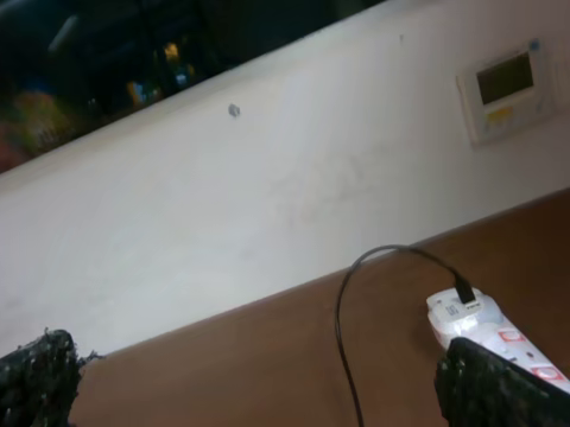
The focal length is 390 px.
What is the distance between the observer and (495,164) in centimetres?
66.7

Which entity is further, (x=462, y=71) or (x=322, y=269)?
(x=322, y=269)

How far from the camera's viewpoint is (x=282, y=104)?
61.5cm

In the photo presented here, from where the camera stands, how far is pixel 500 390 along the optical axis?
0.075m

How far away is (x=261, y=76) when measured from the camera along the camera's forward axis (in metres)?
0.600

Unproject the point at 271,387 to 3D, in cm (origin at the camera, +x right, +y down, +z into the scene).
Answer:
(-1.9, 22.9, 50.6)

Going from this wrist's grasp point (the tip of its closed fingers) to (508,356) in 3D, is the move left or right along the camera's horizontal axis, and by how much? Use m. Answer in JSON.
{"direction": "right", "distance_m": 0.228}

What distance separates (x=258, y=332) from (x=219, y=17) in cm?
50.9

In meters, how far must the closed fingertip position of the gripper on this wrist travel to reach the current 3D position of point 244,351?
0.535

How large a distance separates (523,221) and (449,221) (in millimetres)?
109

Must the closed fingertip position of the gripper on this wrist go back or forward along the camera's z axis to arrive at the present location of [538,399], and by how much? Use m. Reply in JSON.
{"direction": "back", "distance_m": 0.028}

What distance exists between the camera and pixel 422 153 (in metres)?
0.654

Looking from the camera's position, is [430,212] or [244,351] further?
[430,212]

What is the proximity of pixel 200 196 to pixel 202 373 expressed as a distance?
283 mm

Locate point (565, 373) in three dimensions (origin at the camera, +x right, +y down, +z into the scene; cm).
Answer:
(27.1, 15.5, 38.7)

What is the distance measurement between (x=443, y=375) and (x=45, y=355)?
93 millimetres

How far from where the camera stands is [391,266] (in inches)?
26.19

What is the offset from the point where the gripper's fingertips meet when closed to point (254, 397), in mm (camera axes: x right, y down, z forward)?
(-34, 206, 404)

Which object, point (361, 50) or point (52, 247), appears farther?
point (52, 247)

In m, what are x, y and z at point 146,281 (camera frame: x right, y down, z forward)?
(-0.255, 0.125, 0.693)

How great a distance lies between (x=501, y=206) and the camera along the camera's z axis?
0.693 m

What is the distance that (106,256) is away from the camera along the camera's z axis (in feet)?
2.208

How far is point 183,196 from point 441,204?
17.52 inches

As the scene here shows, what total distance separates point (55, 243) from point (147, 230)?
0.554 feet

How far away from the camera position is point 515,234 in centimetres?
62.0
